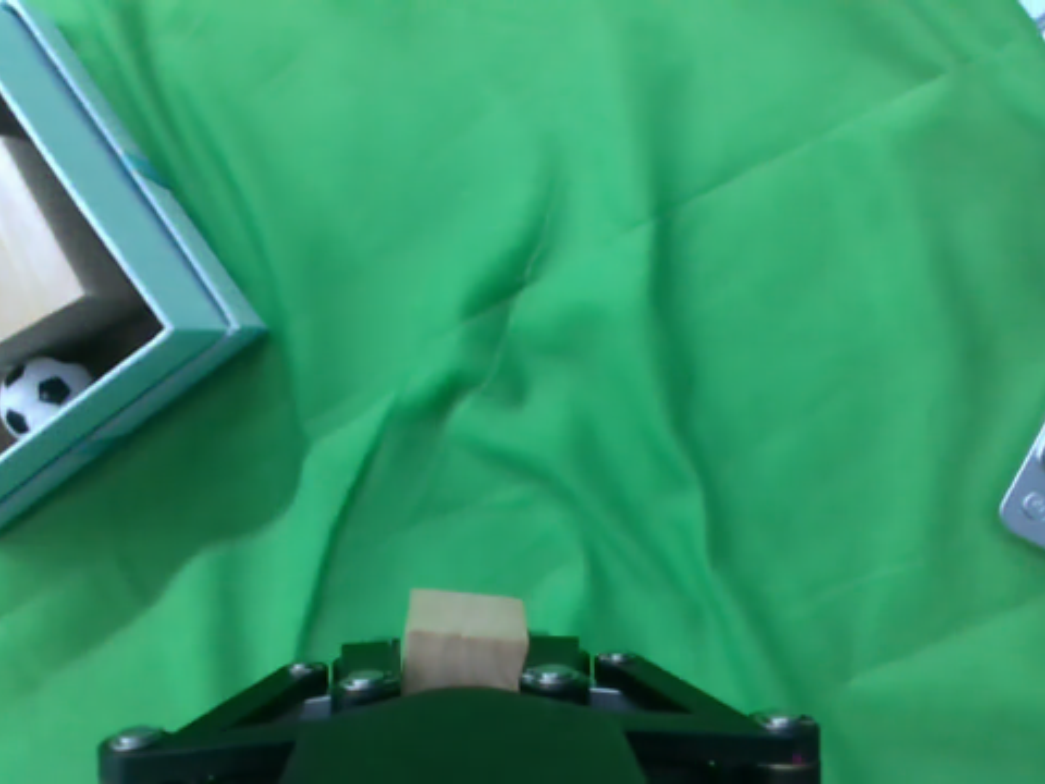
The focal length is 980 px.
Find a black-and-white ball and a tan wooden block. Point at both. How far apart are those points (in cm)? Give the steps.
Black-and-white ball: pixel (46, 382), depth ~ 35.7 cm
Tan wooden block: pixel (7, 279), depth ~ 32.6 cm
Gap in the image plane ~ 3.4 cm
Depth gap = 35.7 - 32.6 = 3.1 cm
Total distance = sqrt(gap in the image plane**2 + depth gap**2) = sqrt(3.4**2 + 3.1**2) = 4.6 cm
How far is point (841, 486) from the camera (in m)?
0.354
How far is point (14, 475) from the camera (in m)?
0.343
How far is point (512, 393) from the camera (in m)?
0.367
